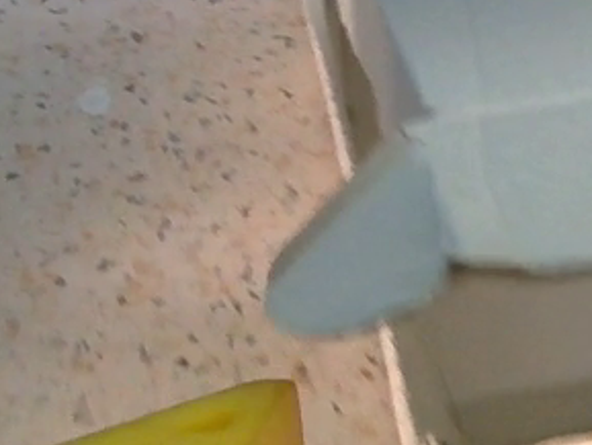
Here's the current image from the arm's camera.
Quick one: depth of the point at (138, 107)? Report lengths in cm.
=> 19.0 cm
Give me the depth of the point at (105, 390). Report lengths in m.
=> 0.163 m
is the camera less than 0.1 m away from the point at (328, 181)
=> no
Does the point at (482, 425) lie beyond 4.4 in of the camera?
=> yes
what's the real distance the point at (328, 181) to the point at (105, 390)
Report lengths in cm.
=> 6.2 cm
